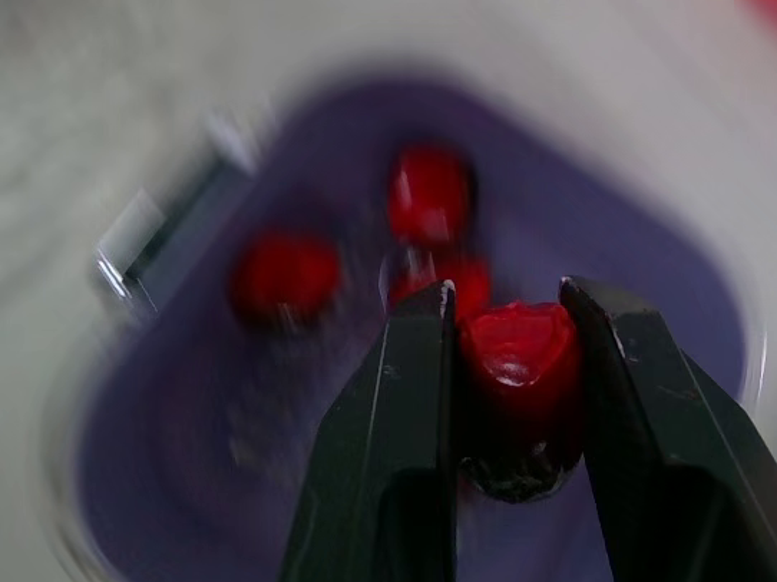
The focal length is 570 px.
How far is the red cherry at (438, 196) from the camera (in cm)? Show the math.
True size ≈ 3.1 cm
Opposite edges: (389, 196), (470, 196)
Size in the image = 470 - 389 = 81 px
Distance from the camera = focal length * true size / size in the image = 570 * 3.1 / 81 = 21.8 cm
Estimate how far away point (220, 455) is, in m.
0.179
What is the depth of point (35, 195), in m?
0.190
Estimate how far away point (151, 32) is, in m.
0.212
